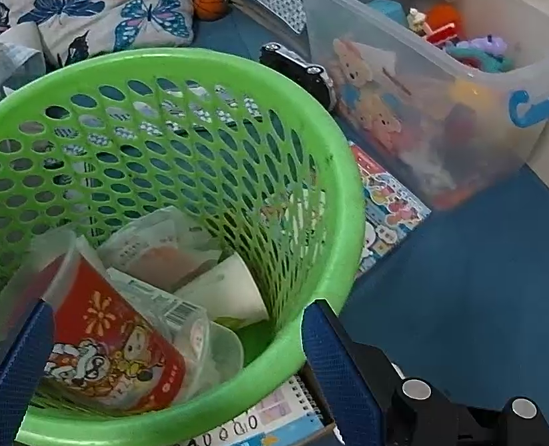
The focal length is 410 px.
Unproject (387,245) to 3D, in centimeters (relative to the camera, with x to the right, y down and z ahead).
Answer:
(15.1, 3.1, 53.1)

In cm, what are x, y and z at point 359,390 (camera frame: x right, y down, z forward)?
(2.0, 3.6, 8.4)

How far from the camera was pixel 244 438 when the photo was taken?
1.105 feet

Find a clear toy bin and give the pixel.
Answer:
(461, 89)

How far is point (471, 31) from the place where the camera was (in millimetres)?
622

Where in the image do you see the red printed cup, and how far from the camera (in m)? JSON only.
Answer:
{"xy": [108, 342], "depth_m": 0.205}

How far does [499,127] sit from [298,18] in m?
0.473

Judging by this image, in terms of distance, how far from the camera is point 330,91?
2.203 ft

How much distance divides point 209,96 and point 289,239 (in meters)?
0.119

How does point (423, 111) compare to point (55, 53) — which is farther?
point (55, 53)

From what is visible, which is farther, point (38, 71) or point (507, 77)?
point (38, 71)

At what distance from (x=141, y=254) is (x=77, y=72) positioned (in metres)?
0.181

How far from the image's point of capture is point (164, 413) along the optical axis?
0.139 metres

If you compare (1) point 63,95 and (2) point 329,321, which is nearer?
(2) point 329,321

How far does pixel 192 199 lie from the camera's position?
38.0cm

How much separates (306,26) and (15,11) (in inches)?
32.09

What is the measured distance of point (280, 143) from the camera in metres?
0.270

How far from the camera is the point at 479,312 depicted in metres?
0.471

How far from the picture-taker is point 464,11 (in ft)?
2.027
